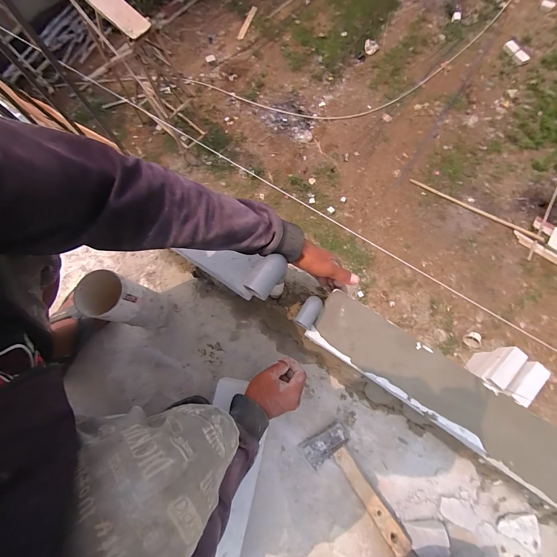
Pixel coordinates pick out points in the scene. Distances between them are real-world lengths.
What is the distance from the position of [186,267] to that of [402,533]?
0.659 metres

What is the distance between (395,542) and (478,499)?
17.9 centimetres

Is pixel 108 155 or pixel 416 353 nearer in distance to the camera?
pixel 108 155

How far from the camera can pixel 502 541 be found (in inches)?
18.60

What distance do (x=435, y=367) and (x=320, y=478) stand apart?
0.306m

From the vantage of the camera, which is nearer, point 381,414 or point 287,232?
point 287,232

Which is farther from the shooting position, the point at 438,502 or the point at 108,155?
the point at 438,502

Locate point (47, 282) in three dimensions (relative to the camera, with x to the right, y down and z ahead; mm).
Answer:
(-304, 6, 349)

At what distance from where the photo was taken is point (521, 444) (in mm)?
401

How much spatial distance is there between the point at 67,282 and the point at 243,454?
1.786 feet

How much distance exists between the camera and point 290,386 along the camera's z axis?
17.11 inches

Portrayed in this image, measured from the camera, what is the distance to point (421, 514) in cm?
48.4

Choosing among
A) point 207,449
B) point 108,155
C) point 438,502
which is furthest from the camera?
point 438,502

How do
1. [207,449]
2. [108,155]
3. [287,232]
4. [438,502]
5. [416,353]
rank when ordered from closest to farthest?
[207,449] < [108,155] < [287,232] < [416,353] < [438,502]

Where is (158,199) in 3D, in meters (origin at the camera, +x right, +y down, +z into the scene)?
(-0.134, -0.088, 0.298)

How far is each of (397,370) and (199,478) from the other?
34.0 centimetres

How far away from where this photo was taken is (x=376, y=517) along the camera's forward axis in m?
0.474

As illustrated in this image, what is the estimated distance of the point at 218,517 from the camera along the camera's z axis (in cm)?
32.2

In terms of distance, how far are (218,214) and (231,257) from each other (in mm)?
160

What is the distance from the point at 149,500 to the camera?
0.175 meters

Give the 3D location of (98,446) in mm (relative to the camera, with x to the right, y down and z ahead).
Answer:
(-136, 127, 201)

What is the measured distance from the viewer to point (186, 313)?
1.964 ft

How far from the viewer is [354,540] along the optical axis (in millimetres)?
484
